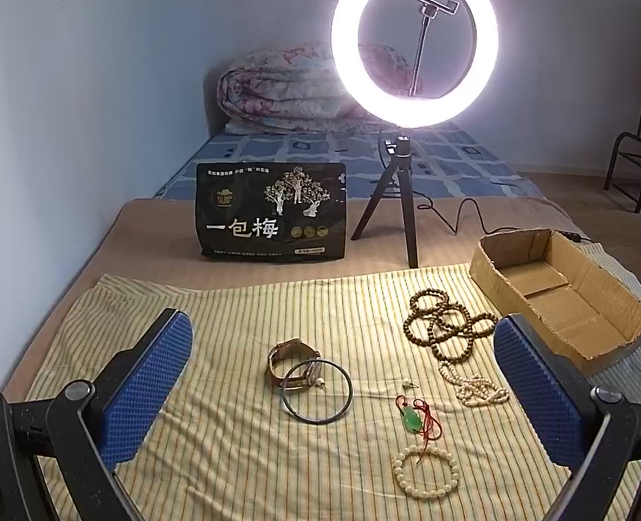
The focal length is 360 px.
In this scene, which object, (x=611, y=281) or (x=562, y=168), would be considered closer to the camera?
(x=611, y=281)

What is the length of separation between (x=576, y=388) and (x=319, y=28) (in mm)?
1763

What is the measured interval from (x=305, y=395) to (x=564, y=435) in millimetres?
331

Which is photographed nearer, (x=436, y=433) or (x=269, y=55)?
(x=436, y=433)

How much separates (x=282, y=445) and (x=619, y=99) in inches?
100.39

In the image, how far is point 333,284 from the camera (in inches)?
20.65

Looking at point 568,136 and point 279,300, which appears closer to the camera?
point 279,300

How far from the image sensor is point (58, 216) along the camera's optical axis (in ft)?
1.557

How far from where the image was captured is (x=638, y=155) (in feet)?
4.937

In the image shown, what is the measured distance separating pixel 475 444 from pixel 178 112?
1.046m

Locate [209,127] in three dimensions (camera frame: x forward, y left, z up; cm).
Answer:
(124.1, 41.9, 48.1)

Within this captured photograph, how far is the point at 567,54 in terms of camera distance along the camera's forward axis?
4.762 feet

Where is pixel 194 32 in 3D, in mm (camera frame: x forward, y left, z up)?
(957, 420, 715)

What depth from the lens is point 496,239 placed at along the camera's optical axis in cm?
51.0

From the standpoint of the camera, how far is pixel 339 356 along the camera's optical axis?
0.415m

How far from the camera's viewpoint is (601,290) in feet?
1.389

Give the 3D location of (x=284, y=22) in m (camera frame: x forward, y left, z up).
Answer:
(1.424, 0.181, 1.089)

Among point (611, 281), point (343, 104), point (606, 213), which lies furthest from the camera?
point (606, 213)

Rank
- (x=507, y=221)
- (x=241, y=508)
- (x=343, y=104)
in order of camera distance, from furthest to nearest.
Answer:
(x=343, y=104), (x=507, y=221), (x=241, y=508)

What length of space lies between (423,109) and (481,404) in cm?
39.8

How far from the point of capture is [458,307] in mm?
469

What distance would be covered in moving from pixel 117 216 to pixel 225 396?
49.7 cm

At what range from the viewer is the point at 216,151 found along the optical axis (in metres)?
1.111
